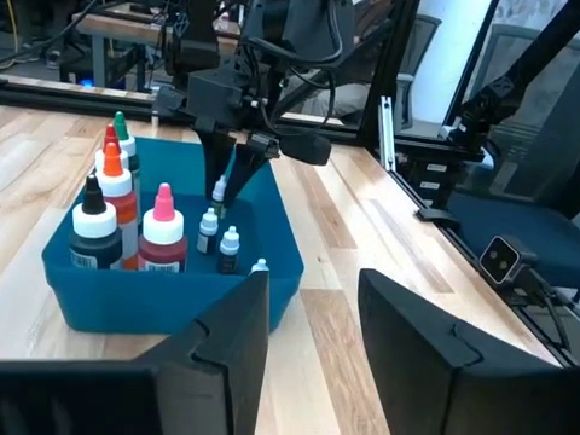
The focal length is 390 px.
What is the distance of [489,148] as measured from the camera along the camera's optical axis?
896 millimetres

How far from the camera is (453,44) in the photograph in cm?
322.6

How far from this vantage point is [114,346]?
0.949 feet

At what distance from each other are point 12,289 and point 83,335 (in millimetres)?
83

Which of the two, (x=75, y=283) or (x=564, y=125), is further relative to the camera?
(x=564, y=125)

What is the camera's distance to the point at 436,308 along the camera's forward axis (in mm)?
80

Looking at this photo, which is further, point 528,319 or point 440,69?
point 440,69

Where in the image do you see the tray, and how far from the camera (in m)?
(173, 305), 0.290 m

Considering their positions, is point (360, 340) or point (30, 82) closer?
point (360, 340)

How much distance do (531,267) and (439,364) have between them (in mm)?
436

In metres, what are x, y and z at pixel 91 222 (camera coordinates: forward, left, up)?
(0.259, 0.134, -0.004)

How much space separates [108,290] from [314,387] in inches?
6.58

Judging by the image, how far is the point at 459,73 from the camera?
126.42 inches

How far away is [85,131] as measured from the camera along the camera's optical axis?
2.061 feet

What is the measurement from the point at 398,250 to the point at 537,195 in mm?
1510

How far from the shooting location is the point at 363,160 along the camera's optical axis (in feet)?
2.490

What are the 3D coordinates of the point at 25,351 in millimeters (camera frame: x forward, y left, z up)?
(271, 188, -95)

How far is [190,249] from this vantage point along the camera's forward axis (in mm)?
411
